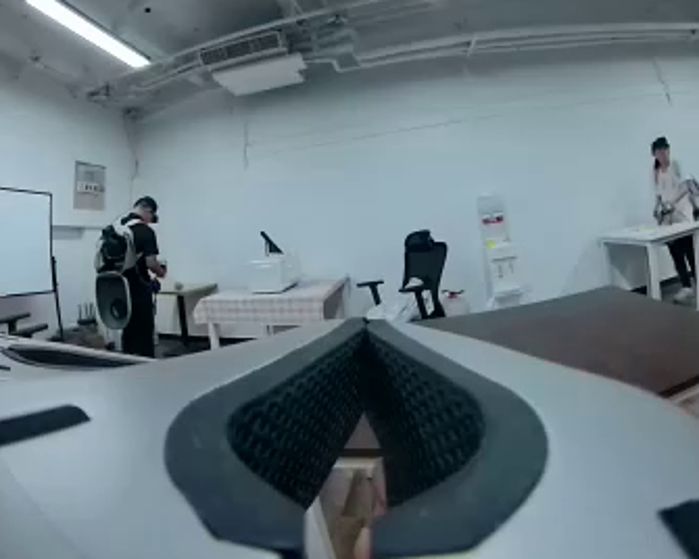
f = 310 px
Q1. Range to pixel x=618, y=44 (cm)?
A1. 214.6 cm from the camera.

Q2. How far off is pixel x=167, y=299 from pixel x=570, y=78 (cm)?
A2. Approximately 519.8 cm.

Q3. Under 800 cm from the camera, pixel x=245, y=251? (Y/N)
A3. Y

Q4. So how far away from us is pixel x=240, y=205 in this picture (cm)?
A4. That's 335.9 cm.

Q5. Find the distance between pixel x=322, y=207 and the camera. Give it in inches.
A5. Somewhere near 124.1 in.

